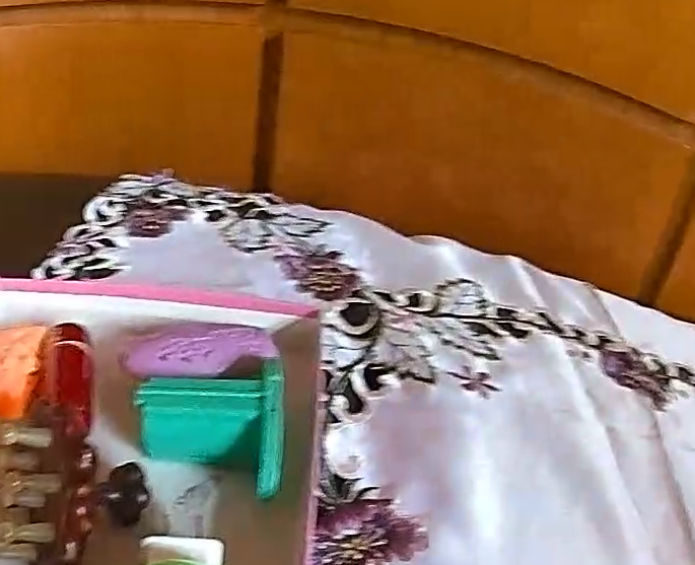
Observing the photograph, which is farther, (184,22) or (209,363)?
(184,22)

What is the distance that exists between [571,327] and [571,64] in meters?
0.221

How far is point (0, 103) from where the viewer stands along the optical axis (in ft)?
1.732

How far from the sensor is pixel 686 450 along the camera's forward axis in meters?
0.357

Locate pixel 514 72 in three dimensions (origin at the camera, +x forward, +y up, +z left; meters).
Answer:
(0.493, 0.181, -0.144)

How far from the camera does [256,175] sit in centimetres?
56.0

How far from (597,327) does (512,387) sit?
0.465 feet

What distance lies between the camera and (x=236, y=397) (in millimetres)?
246

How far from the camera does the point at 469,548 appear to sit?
0.248 metres

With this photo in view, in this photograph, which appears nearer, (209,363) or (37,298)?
(209,363)

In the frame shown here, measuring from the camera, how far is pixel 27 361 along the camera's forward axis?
26.5 centimetres

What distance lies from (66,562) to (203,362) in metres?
0.120

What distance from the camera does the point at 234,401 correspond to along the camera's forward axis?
0.245 meters

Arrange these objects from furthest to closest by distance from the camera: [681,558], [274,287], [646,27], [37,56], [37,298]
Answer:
[37,56]
[646,27]
[274,287]
[37,298]
[681,558]

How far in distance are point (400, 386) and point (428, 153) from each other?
0.874 feet

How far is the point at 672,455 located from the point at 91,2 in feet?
1.836

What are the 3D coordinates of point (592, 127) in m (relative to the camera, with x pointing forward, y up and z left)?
(0.506, 0.145, -0.214)

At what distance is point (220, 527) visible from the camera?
0.227m

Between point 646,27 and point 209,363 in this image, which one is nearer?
point 209,363

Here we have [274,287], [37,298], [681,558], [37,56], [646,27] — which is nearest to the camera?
[681,558]

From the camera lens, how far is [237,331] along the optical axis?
0.303 meters

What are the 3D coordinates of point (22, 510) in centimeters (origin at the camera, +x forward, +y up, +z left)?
(17.3, -7.2, 10.6)

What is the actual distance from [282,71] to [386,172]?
0.123 m
